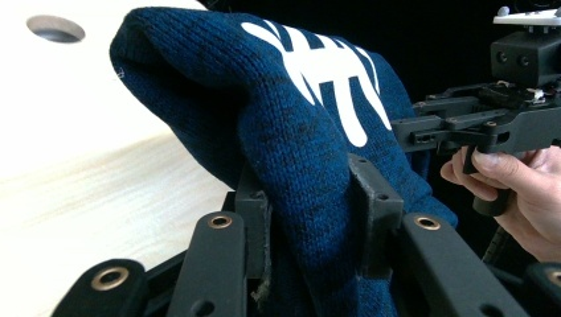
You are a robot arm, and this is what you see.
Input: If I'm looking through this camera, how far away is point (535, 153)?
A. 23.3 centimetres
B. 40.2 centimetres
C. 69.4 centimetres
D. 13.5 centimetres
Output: A. 23.3 centimetres
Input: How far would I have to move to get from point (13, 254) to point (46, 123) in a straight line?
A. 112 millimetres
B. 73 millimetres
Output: A. 112 millimetres
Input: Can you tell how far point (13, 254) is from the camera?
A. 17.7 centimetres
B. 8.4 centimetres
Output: A. 17.7 centimetres
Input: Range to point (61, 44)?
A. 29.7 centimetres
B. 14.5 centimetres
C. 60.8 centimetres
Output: A. 29.7 centimetres
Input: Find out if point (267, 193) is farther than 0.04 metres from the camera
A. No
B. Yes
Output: B. Yes
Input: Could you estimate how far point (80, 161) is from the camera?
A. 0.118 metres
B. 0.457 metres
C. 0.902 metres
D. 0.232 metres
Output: D. 0.232 metres
